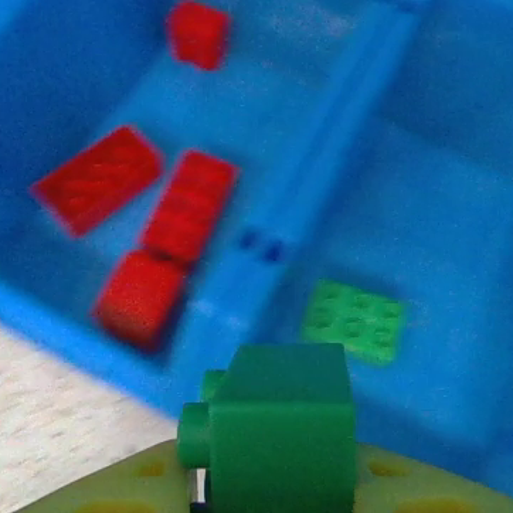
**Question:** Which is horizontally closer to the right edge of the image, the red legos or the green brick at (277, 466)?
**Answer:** the green brick

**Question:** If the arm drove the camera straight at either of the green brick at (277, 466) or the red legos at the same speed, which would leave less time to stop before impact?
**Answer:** the green brick

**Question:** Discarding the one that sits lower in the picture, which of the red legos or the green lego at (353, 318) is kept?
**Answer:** the red legos

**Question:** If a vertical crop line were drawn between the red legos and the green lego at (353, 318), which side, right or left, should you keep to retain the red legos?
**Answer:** left

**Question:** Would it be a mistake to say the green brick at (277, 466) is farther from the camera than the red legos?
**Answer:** yes

